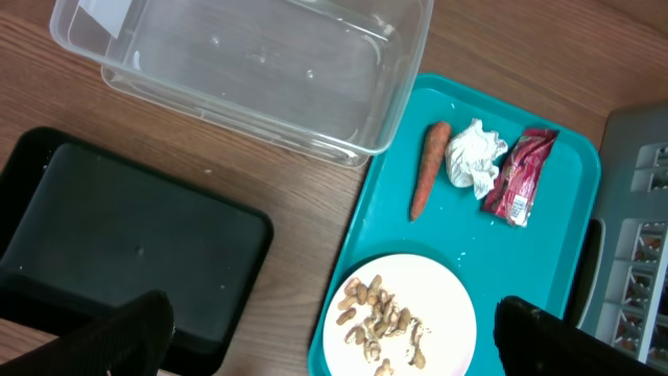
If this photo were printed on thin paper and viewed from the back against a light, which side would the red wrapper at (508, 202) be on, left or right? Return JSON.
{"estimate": "left"}
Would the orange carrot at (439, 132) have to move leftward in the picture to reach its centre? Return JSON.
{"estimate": "yes"}
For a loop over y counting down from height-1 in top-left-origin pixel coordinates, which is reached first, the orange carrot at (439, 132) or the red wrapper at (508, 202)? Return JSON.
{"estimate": "the red wrapper"}
